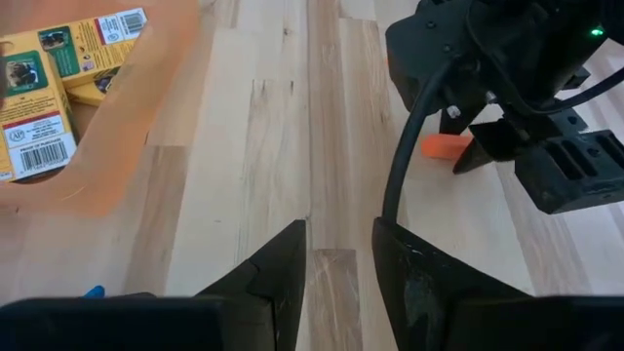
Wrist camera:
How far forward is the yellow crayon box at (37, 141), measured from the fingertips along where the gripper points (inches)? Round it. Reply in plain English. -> The gripper's remaining advance to be level with the yellow crayon box at (37, 141) is 5 inches.
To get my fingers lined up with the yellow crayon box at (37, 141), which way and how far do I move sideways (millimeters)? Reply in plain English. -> The lateral move that lines the hand up with the yellow crayon box at (37, 141) is 217 millimeters left.
